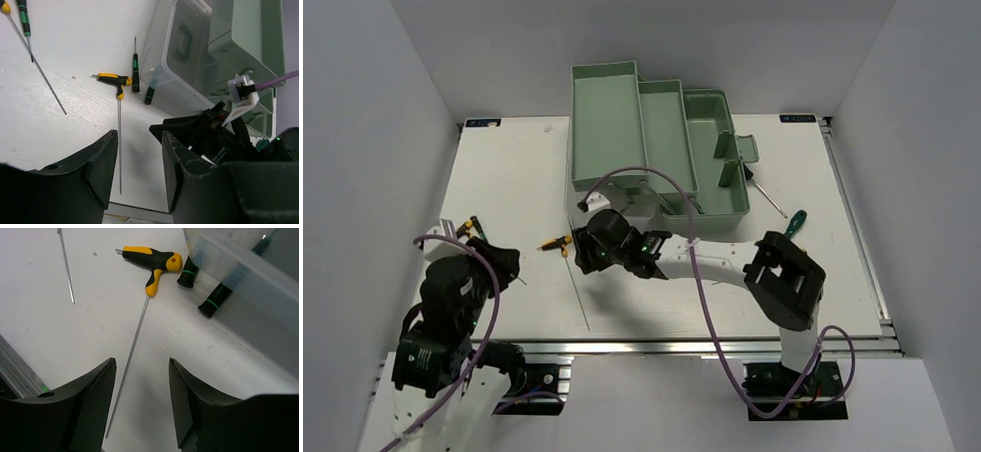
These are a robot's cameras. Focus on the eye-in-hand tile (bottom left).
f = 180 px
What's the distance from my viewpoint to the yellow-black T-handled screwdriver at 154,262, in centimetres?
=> 21 cm.
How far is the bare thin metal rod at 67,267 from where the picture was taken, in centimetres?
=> 27 cm or so.
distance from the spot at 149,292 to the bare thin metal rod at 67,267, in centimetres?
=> I'd say 14 cm.
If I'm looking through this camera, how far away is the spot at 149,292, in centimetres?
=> Estimated at 22 cm.
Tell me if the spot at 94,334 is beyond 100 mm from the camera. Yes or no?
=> Yes
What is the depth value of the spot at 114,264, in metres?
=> The spot at 114,264 sits about 0.25 m away.
